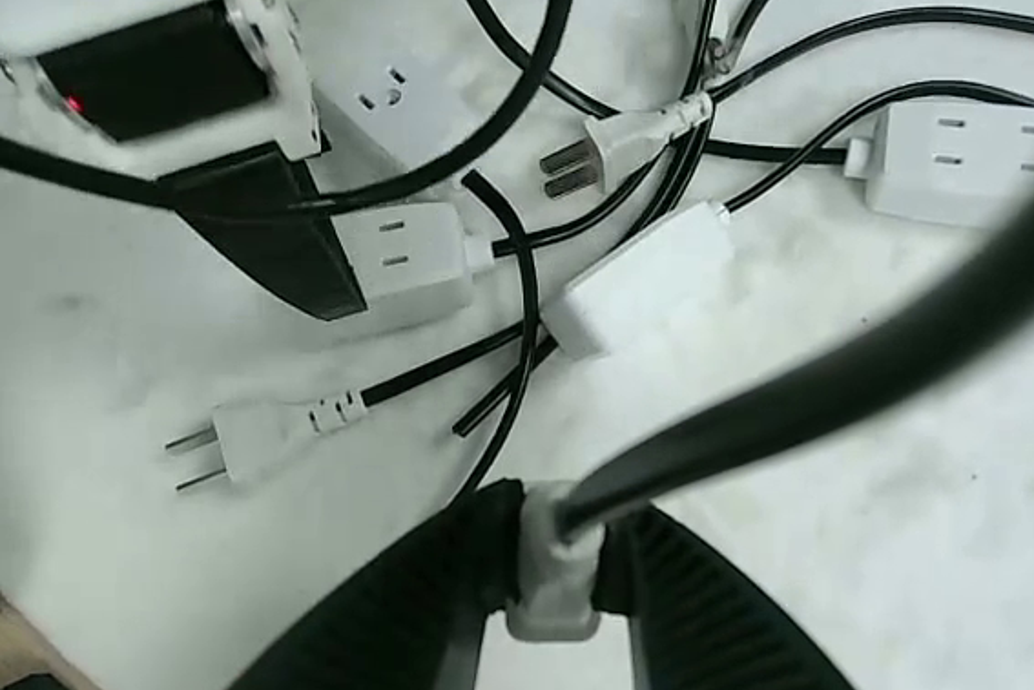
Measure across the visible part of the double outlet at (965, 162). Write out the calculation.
Physical size: about 3.3 cm
Opposite edges: (962, 225), (969, 103)
Apparent size = sqrt((969 - 962)^2 + (225 - 103)^2) = 122 px
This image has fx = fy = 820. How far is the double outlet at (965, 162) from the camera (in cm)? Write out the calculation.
Distance from the camera = focal length * physical size / apparent size = 820 * 3.3 / 122 = 22.2 cm
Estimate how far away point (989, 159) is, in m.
0.221
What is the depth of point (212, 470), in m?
0.226
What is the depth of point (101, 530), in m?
0.222
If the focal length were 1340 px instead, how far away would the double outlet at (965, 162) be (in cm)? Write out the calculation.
Distance from the camera = focal length * physical size / apparent size = 1340 * 3.3 / 122 = 36.2 cm
